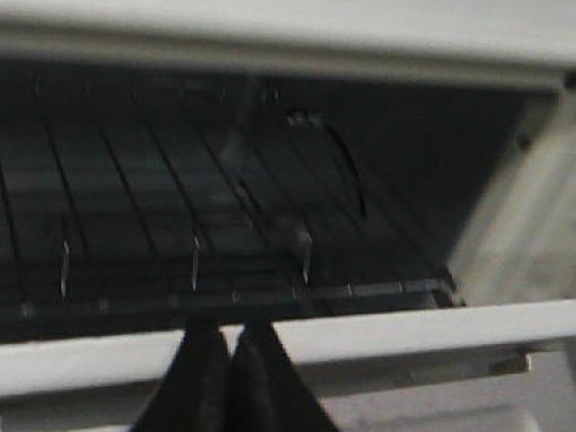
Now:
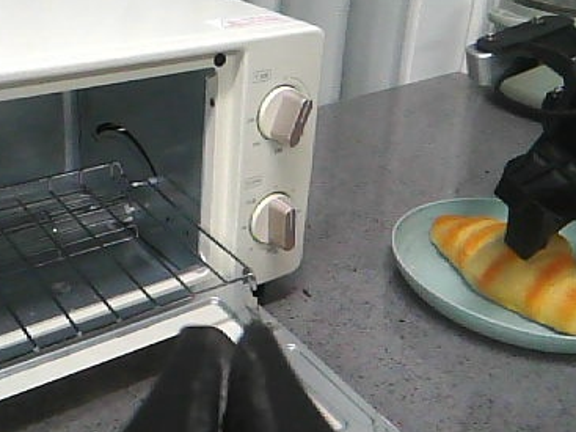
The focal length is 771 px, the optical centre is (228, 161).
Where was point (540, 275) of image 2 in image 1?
out of view
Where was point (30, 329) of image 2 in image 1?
hidden
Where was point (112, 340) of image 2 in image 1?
out of view
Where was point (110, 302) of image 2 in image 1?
hidden
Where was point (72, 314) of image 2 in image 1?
hidden
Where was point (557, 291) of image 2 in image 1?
out of view
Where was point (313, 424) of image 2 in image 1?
on the gripper
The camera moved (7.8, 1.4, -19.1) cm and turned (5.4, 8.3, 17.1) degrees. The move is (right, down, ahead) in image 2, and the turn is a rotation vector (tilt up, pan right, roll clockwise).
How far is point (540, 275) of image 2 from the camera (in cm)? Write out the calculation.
Match in image 1: out of view, so can't triangulate
Depth by eye ≈ 54.7 cm
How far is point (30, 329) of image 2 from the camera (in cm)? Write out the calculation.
Match in image 1: hidden, so can't triangulate
Depth by eye ≈ 44.4 cm
